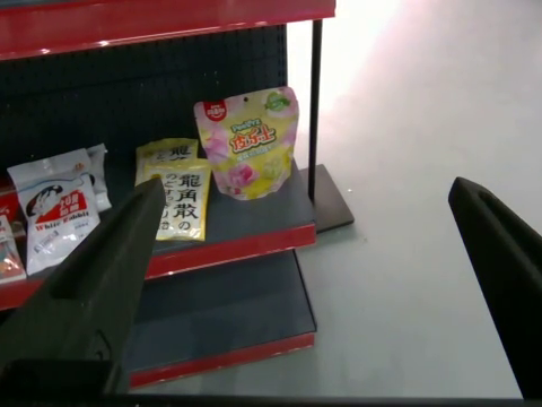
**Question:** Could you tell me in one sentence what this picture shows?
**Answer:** A robot gripper's dark fingers frame a dark store-style shelf with red edges, holding several colorful bags of packaged goods, beside a pale, shiny floor.

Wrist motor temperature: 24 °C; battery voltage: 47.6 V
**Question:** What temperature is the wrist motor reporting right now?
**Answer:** It reads 24 °C.

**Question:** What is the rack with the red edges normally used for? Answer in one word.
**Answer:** Displaying

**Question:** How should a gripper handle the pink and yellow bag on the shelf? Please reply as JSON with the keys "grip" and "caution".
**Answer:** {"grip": "close gently on both sides of the bag", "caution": "avoid squeezing hard, as the soft packaging could crumple or tear"}

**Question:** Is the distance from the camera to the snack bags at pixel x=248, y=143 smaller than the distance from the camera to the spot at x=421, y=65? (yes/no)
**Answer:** Yes

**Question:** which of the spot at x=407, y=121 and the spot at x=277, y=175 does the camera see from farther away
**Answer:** The spot at x=407, y=121

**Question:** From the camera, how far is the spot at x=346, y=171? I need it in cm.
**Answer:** 152 cm

